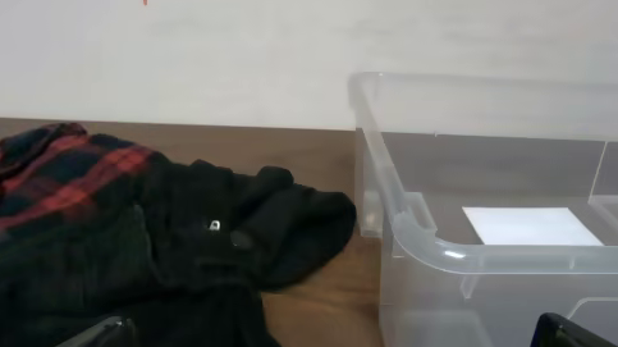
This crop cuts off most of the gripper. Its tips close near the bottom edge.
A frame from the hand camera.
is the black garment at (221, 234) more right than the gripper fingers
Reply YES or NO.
NO.
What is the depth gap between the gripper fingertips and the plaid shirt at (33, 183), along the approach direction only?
Roughly 26.7 cm ahead of the tips.
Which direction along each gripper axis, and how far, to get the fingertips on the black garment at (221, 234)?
Move the gripper 7.1 cm to the left, 8.3 cm down and 17.5 cm forward.
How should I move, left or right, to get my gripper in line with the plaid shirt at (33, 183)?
From what I can see, left.
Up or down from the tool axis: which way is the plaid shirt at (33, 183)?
For pointing at the plaid shirt at (33, 183), the required vertical shift in the tool frame is down.
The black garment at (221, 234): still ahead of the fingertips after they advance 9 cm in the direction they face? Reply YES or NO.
YES.
